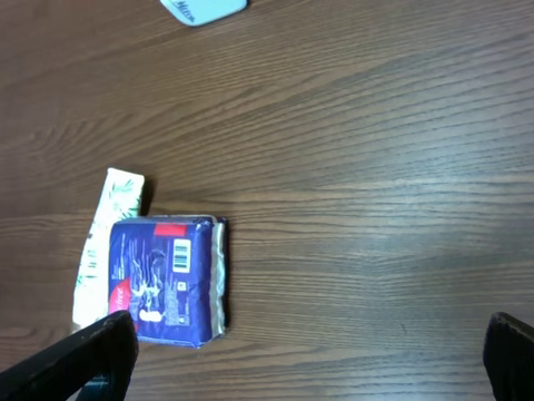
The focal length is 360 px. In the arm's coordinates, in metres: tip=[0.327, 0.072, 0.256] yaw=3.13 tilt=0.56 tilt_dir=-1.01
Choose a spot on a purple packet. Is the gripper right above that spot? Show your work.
Purple packet: pixel (167, 252)
Going straight down, the gripper lands at: (398, 245)
Gap right in the image ≈ -0.228 m
Gap up in the image ≈ -0.013 m
Image right, in the arm's axes = (cos(yaw), sin(yaw)) = (cos(3.13), sin(3.13)) = (-1.000, 0.012)
Image up, in the arm's axes = (-sin(yaw), cos(yaw)) = (-0.012, -1.000)
Move = gap right × image right + gap up × image up = -0.228 × (-1.000, 0.012) + (-0.013) × (-0.012, -1.000) = (0.228, 0.010) m
Goal = tip + move = (0.327, 0.072) + (0.228, 0.010) = (0.555, 0.082) m
Distance to move = √(0.228² + 0.010²) = 0.228 m
Lined up (within 0.02 m)? 0.228 ≥ 0.02, so no
